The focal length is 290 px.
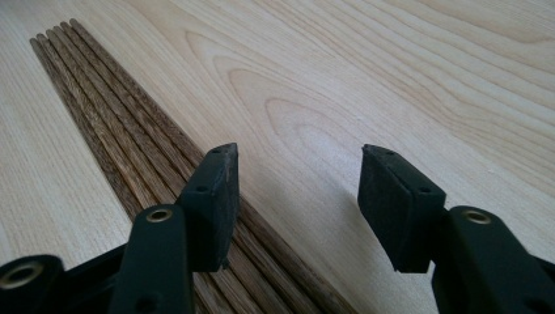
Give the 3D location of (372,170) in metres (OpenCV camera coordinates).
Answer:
(0.029, 0.004, 0.087)

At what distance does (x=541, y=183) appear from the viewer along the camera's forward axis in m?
0.110

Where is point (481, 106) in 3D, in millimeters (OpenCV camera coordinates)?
(93, -23, 129)

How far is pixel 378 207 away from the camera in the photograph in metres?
0.083

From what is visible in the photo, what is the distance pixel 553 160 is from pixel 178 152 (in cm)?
15.7

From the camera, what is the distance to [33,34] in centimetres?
18.6

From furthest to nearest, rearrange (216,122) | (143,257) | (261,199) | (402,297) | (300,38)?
(300,38) → (216,122) → (261,199) → (402,297) → (143,257)

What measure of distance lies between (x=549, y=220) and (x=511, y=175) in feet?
0.063

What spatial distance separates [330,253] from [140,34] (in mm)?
168

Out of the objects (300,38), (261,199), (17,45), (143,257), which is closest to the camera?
(143,257)

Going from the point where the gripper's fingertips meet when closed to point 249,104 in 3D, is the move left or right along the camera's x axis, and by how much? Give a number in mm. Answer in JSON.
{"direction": "left", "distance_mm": 23}

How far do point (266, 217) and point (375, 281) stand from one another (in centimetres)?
4.6

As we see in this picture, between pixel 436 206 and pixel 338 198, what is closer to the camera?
pixel 436 206

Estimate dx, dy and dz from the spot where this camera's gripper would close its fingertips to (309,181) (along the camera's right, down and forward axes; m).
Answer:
(0.005, 0.004, 0.007)

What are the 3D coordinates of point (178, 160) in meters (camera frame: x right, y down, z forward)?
(-0.044, 0.002, 0.128)

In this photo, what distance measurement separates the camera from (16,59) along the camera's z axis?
17.6 cm

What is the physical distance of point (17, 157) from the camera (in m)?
0.140

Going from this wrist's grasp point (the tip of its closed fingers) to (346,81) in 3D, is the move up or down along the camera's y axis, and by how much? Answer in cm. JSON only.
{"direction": "up", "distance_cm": 4.4}

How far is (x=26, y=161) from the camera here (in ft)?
0.455

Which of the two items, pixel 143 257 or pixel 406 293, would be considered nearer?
pixel 143 257

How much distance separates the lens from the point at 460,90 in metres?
0.134

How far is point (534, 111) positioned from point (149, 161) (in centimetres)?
17.4

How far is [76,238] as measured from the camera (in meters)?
0.117

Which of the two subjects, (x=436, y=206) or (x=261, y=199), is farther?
(x=261, y=199)

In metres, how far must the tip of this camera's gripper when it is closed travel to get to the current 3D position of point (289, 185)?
0.010

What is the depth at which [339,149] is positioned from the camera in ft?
0.410

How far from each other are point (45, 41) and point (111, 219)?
0.141 meters
